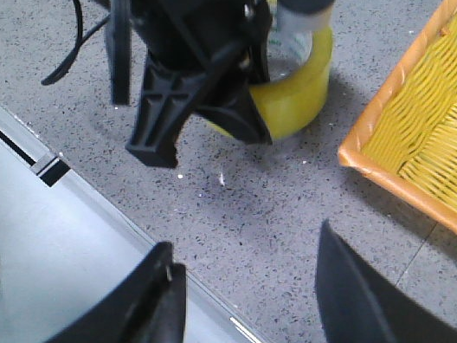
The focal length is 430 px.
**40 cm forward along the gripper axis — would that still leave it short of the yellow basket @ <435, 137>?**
no

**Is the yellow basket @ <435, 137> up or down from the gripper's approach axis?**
down

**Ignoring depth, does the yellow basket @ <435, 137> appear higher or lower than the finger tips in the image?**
higher

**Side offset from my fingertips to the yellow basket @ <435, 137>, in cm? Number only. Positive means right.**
14.9

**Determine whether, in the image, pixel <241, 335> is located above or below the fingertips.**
below

